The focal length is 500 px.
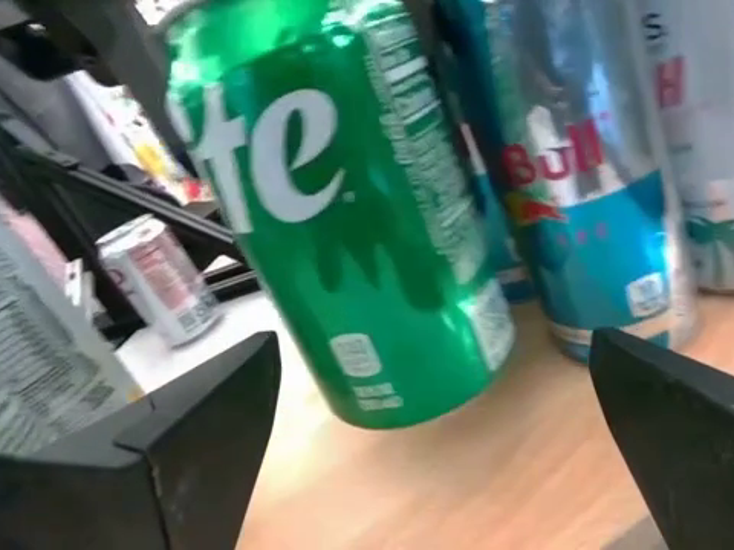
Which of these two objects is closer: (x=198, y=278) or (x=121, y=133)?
(x=198, y=278)

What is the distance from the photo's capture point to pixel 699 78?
5.52 inches

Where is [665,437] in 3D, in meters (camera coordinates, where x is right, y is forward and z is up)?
(0.051, 0.081, -0.028)

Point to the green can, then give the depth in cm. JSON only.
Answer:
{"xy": [346, 214], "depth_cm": 10.8}

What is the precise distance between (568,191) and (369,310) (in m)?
0.068

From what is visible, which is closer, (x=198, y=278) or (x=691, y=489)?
(x=691, y=489)

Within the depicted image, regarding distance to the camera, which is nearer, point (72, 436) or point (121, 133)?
point (72, 436)

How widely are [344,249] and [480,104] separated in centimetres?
6.3

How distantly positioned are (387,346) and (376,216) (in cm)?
3.3

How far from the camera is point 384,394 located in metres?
0.128

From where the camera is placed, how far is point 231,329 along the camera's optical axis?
480 mm

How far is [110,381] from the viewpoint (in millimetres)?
197

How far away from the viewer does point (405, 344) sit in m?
0.121

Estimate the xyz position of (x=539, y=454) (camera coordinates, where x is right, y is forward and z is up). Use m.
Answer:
(0.054, 0.152, -0.056)

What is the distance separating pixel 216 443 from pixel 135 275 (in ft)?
1.420

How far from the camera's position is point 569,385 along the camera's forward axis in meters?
0.170

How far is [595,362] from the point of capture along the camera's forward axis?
0.106 m

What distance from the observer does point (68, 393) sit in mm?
179

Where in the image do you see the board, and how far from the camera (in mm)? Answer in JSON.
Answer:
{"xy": [545, 459], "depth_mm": 150}
